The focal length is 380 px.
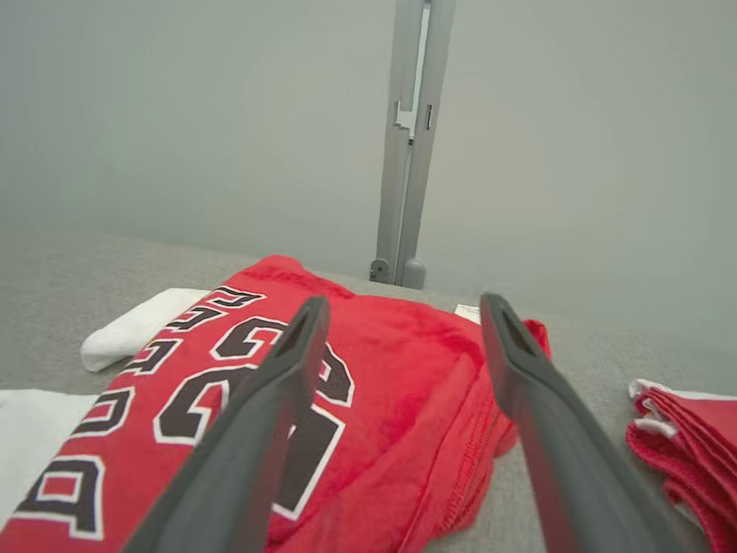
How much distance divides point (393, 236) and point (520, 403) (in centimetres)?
59.4

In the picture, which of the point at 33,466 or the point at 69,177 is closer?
the point at 33,466

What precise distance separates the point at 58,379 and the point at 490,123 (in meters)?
0.563

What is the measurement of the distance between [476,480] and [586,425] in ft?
0.446

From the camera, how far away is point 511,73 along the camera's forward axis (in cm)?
51.0

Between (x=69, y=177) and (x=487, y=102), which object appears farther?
(x=69, y=177)

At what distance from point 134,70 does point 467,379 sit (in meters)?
0.708

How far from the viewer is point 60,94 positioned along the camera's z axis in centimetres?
66.7

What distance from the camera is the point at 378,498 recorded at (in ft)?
0.499

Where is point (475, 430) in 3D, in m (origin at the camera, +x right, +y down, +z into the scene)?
(0.057, 0.082, 0.199)

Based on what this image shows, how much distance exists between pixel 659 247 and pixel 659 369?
372mm

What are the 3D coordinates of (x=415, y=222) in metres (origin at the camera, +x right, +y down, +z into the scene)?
(0.081, -0.093, 0.647)

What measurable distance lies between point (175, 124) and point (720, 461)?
775 mm

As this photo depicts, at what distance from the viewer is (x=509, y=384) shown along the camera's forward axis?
8.2 cm

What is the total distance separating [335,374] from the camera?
0.681 ft

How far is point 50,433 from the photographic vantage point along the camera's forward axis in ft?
0.662

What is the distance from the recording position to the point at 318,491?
154 mm

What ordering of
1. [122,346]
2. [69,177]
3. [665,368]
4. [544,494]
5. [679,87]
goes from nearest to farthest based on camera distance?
1. [544,494]
2. [122,346]
3. [665,368]
4. [679,87]
5. [69,177]

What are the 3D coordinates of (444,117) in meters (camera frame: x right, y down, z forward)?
(0.113, -0.238, 0.559)

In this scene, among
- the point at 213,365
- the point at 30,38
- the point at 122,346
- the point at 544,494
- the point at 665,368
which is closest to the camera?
the point at 544,494

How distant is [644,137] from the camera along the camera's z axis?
50.4cm

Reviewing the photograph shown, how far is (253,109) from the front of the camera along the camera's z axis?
60.8cm

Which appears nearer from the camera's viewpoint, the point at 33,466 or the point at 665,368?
the point at 33,466
